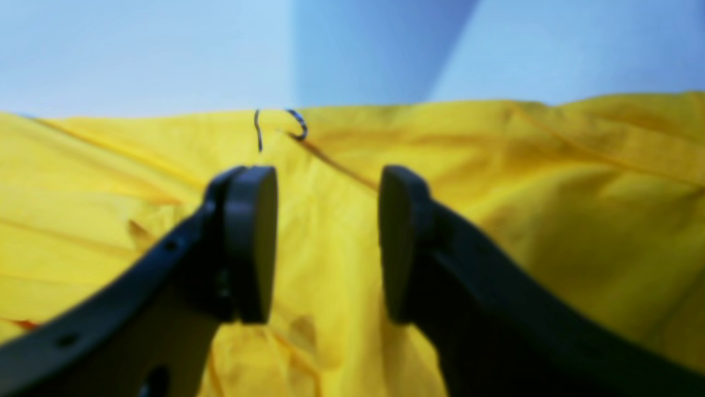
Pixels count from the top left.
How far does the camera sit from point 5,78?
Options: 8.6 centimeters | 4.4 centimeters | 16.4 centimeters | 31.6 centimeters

31.6 centimeters

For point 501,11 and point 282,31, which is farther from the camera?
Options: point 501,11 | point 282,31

point 282,31

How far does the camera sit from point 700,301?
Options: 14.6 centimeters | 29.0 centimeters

14.6 centimeters

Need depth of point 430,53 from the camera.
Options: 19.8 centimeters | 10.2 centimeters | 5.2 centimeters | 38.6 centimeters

19.8 centimeters

